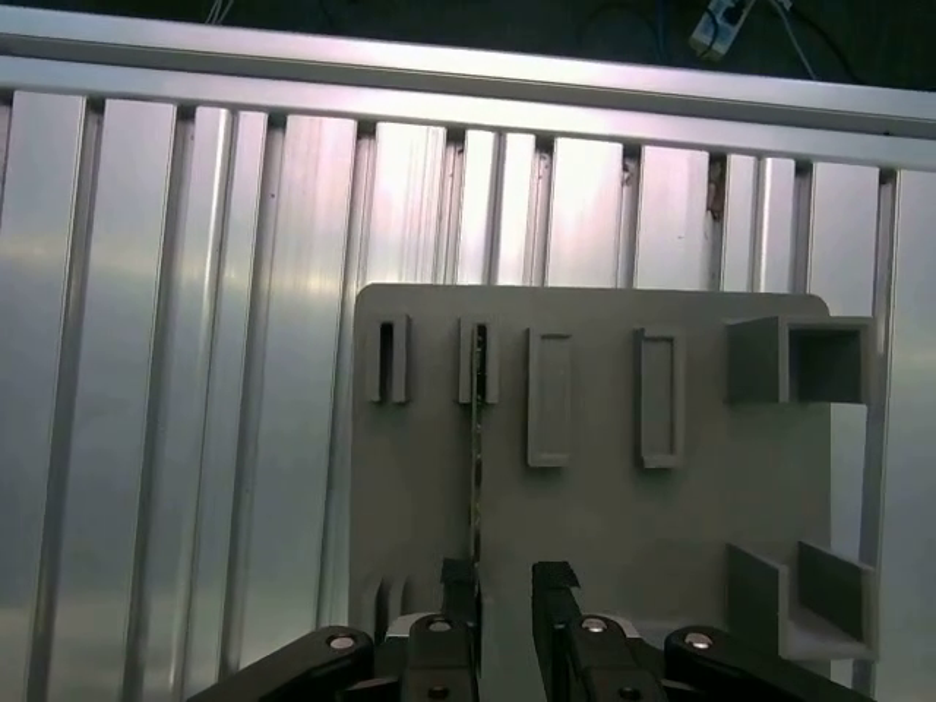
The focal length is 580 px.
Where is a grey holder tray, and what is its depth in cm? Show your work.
Position in the image: (654, 449)
Edges: (353, 492), (829, 492)
Size in the image = 829 − 353 = 476 px
Physical size ≈ 20.6 cm
Distance = focal length × physical size ÷ size in the image = 580 × 20.6 ÷ 476 = 25.1 cm
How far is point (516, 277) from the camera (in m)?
0.256
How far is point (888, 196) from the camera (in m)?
0.267
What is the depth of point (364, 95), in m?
0.257
